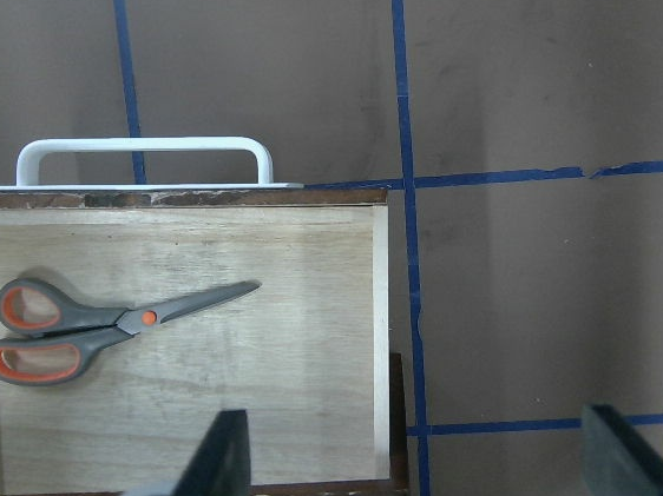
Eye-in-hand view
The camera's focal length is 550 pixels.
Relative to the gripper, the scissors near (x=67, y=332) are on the left.
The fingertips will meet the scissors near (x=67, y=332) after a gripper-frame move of 23.0 centimetres left, 4.5 centimetres down and 22.8 centimetres forward.
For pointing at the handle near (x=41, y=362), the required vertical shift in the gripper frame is down.
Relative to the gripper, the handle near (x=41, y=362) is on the left.
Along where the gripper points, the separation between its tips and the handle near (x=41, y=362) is 23.2 centimetres.
